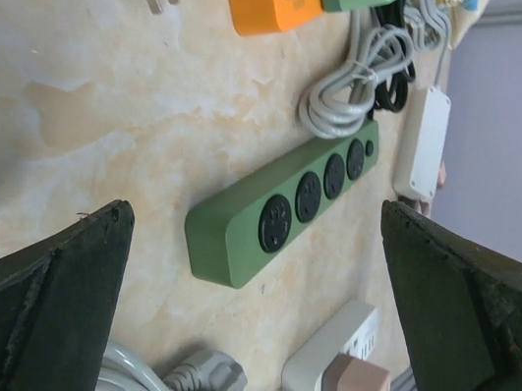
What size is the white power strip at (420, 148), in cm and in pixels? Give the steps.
Physical size ~ 16.3 cm
Opposite edges: (411, 199), (432, 87)
Size in pixels = sqrt((432 - 411)**2 + (199 - 87)**2) = 114 px
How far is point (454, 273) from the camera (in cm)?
9.3
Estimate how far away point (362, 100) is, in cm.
34.5
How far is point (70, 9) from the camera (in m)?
0.170
